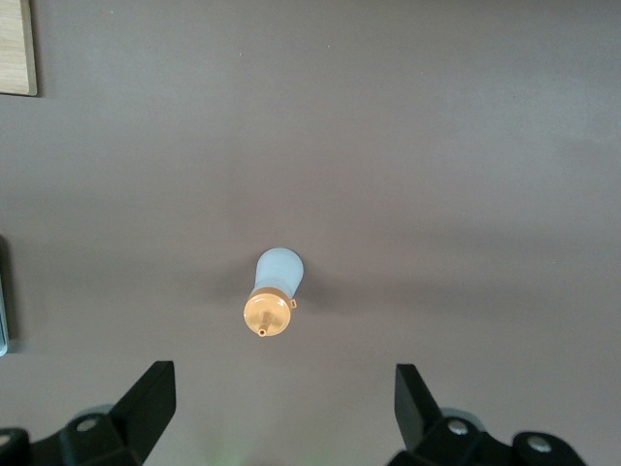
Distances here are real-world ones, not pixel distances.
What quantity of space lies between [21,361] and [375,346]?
58.8cm

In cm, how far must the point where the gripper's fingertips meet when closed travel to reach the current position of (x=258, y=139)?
41.7

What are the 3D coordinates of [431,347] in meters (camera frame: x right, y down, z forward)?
(0.191, 0.181, 0.604)

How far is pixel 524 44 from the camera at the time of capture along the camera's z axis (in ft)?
1.62

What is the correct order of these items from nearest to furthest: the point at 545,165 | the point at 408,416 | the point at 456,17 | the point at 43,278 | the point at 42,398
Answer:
the point at 408,416 < the point at 456,17 < the point at 545,165 < the point at 43,278 < the point at 42,398

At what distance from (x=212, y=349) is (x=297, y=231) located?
243mm

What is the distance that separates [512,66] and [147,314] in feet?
2.12

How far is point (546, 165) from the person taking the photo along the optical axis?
0.53 m

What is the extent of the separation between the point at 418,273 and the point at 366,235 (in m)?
0.10

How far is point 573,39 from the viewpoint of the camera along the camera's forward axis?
49.1cm

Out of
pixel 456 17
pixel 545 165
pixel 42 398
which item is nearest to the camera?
pixel 456 17

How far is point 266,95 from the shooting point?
51.3cm

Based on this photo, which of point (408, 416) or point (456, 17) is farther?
point (456, 17)

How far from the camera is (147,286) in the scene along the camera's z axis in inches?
23.03

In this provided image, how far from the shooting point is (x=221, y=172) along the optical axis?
54.0cm

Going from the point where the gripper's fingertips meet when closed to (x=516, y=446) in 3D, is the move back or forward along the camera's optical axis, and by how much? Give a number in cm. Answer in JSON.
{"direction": "back", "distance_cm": 6.7}

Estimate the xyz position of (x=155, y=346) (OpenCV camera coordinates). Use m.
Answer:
(-0.257, 0.182, 0.611)

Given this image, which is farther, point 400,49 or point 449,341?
point 449,341

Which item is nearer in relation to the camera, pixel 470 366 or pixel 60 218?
pixel 60 218

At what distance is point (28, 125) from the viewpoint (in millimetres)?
527

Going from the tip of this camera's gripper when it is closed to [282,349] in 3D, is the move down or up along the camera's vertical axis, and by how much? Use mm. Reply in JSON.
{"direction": "down", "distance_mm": 127}

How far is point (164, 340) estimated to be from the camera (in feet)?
1.99

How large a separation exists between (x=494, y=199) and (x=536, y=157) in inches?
3.15

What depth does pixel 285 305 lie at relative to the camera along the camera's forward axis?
42.0cm

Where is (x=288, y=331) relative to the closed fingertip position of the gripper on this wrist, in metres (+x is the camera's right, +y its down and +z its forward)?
(-0.028, 0.095, 0.437)

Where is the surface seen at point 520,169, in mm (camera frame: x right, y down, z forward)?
(297, -93, 533)

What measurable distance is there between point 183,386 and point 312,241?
0.34 m
